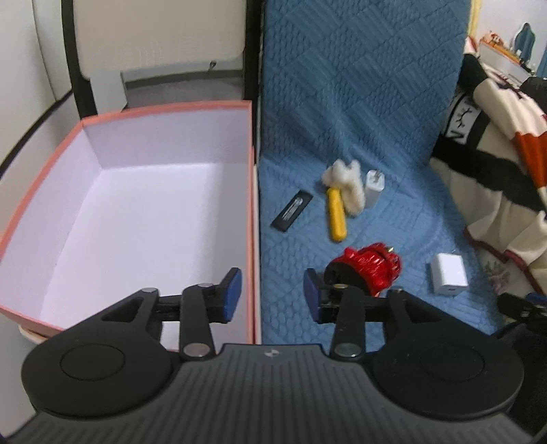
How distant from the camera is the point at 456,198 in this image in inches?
15.95

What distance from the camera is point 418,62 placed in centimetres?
32.9

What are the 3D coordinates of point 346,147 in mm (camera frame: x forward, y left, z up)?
(434, -130, 123)

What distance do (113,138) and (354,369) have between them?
0.477 m

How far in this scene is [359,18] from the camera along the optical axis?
0.283 m

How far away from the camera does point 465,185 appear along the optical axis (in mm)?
380

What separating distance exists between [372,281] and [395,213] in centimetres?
19.5

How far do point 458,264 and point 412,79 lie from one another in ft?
1.035

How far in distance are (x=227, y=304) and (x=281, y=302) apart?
0.206 m

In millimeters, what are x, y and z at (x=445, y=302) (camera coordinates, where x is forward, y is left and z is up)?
(293, -247, -124)

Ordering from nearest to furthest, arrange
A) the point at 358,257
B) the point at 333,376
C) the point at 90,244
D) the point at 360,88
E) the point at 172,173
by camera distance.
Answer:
the point at 333,376 → the point at 358,257 → the point at 90,244 → the point at 360,88 → the point at 172,173

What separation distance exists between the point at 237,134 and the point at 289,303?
271 millimetres

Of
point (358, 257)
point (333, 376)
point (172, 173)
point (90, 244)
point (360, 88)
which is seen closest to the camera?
point (333, 376)

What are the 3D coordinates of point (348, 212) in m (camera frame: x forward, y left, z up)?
(0.391, -0.118, 0.005)

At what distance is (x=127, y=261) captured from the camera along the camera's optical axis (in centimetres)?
31.3

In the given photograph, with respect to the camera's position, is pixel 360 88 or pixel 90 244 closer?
pixel 90 244

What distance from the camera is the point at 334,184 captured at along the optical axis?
1.294 feet

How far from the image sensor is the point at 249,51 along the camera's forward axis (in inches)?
12.36

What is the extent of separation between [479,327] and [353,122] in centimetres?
39.9

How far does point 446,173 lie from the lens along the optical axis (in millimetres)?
431

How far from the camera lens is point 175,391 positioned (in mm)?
44

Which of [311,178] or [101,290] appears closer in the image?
[101,290]
